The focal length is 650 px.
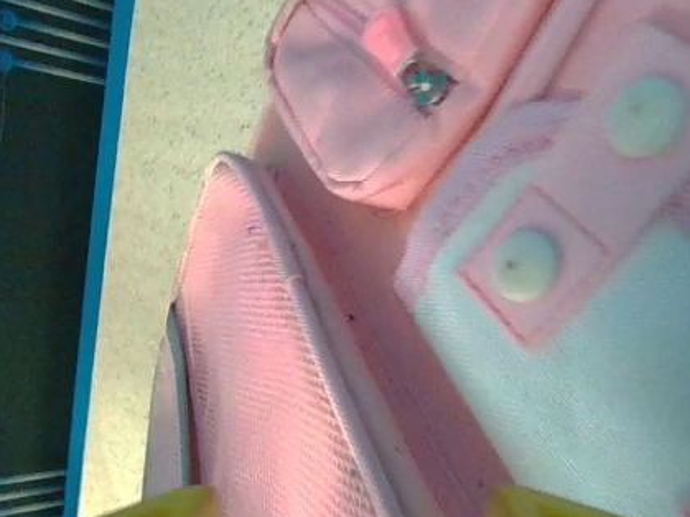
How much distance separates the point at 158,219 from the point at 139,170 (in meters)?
0.07

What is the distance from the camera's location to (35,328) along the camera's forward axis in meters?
0.67

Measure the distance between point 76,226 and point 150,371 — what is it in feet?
0.74

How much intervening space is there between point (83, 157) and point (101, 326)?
0.18 meters

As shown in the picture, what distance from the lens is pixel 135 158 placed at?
57.7 cm

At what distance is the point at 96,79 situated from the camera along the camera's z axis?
66.3 centimetres

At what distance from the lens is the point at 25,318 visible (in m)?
0.66

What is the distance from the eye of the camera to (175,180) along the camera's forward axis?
516 millimetres

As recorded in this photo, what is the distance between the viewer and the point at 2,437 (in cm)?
66.8

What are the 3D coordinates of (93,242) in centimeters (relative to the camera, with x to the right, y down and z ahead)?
(-26.8, -1.6, 68.4)

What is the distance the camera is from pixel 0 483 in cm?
67.4

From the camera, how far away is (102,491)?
1.985ft

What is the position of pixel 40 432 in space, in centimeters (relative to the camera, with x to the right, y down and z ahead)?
(-33.3, 19.0, 69.4)

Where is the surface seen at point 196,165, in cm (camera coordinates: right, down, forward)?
(-11.2, -7.0, 49.0)

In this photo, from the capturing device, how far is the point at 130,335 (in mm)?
570

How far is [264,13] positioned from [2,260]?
390mm
